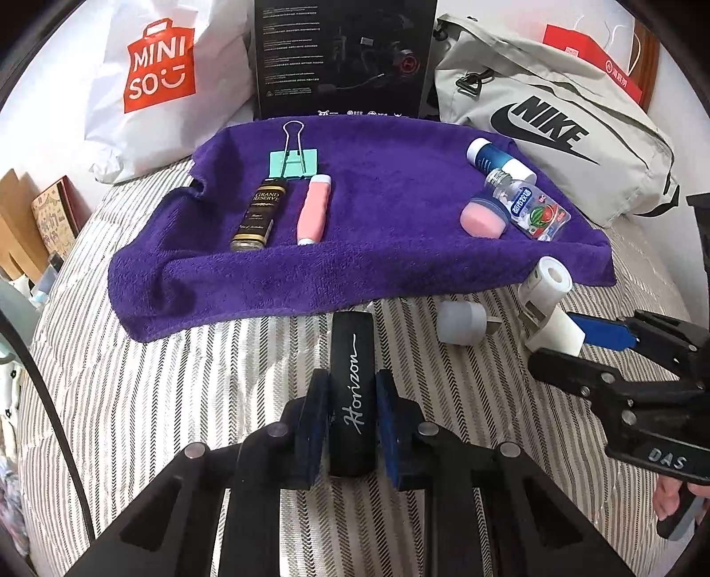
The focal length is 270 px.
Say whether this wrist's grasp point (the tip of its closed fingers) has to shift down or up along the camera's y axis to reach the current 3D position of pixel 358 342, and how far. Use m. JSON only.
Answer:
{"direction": "up", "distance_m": 0.018}

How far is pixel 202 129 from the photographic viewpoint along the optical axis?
8.87 inches

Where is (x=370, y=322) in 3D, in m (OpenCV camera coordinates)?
(0.010, 0.007, 0.136)

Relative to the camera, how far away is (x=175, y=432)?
10.5 cm

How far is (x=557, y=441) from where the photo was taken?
0.11 meters

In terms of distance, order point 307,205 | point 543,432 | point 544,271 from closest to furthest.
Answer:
point 543,432 → point 544,271 → point 307,205

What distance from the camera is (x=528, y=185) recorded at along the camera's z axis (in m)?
0.18

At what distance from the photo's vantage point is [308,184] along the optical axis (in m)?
0.21

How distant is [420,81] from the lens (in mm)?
249

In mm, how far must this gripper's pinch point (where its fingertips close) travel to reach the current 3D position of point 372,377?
14

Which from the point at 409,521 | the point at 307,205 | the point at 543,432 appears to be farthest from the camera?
the point at 307,205

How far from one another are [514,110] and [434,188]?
180 mm

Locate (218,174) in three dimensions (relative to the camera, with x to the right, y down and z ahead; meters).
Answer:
(-0.106, -0.107, 0.181)

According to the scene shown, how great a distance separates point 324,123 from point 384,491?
305 mm

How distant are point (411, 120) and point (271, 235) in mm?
210

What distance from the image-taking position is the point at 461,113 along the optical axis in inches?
10.60

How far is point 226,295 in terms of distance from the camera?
129 millimetres

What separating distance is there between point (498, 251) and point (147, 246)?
19.4 centimetres

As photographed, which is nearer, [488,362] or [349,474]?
[349,474]

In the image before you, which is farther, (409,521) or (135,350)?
(135,350)

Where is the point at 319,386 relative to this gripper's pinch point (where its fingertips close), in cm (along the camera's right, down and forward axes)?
(-1.3, -0.3, -2.3)

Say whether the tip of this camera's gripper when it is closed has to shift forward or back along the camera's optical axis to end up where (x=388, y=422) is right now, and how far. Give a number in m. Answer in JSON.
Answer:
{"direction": "back", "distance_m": 0.045}

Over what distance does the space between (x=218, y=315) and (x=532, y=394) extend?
0.18m

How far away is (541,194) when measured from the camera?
170 millimetres

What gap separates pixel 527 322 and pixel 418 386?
89mm

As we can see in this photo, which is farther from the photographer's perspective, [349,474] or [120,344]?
[120,344]

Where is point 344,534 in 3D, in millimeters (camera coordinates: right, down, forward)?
(-3, 97, 87)
